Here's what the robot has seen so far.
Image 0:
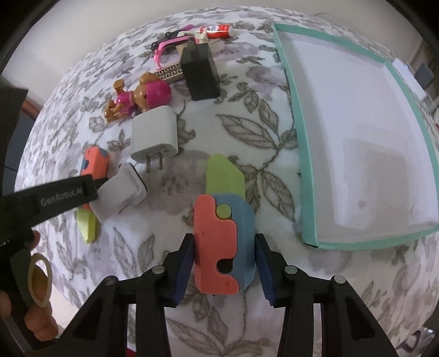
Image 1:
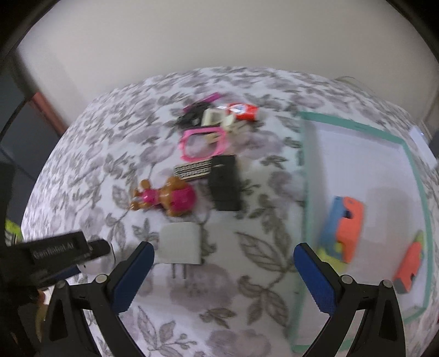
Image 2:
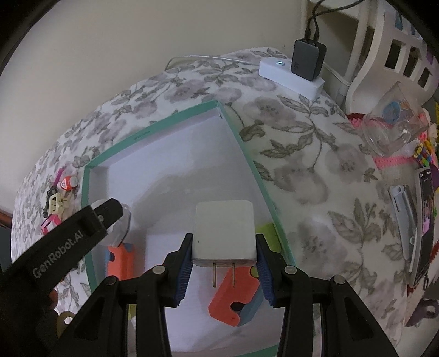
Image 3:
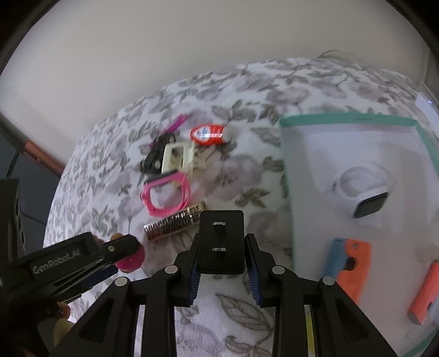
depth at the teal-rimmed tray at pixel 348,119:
14.3 cm
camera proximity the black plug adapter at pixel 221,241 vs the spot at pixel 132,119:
the black plug adapter at pixel 221,241
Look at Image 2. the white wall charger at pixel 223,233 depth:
10.1 cm
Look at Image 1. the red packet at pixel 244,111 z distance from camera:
24.1 cm
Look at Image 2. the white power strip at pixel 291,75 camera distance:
20.9 cm
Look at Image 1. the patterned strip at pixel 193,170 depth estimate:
20.6 cm
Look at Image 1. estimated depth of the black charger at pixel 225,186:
15.0 cm
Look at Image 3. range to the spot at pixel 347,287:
8.8 cm
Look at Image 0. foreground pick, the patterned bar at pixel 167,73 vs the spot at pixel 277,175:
the spot at pixel 277,175
